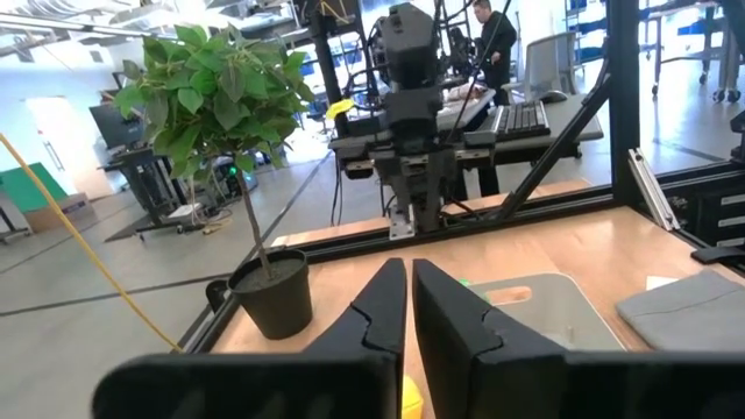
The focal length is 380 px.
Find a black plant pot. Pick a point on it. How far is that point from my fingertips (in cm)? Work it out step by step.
Where the fingertips would meet: pixel (410, 278), depth ≈ 11.0 cm
Black plant pot: pixel (275, 302), depth ≈ 51.7 cm
Ahead = object depth - fingertip depth = 51.7 - 11.0 = 40.7 cm
Right of the fingertips ≈ -14.8 cm
Down from the fingertips ≈ 10.3 cm
Total distance = √(ahead² + right² + down²) = √(40.7² + (-14.8)² + 10.3²) = 44.5 cm
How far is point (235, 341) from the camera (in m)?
0.579
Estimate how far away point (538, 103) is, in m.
1.285
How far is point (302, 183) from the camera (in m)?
4.826
